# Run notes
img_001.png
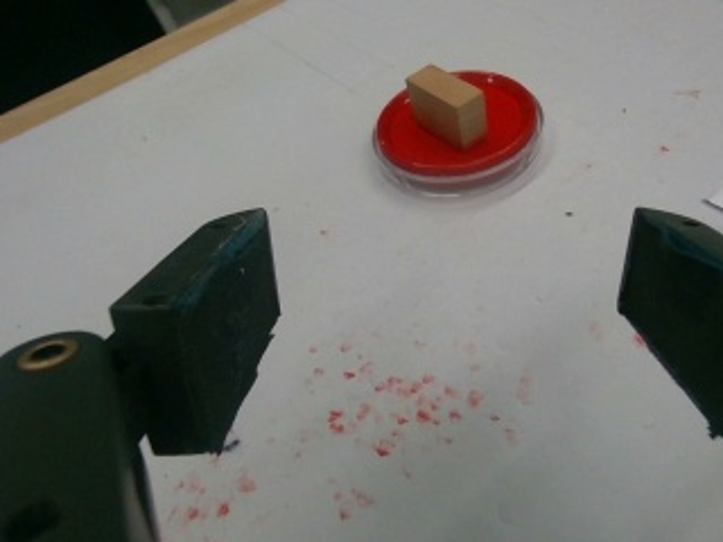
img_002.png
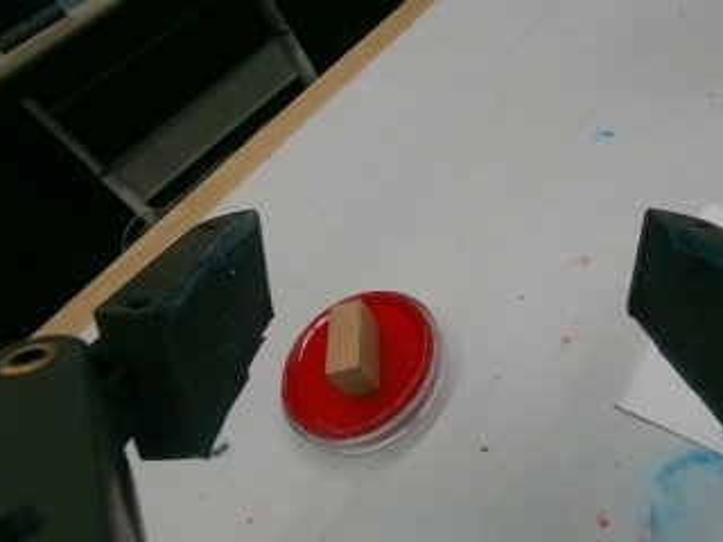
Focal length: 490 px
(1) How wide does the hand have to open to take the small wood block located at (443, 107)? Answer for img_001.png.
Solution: Roughly 2.6cm.
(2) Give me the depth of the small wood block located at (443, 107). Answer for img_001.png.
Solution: Roughly 20.5cm.
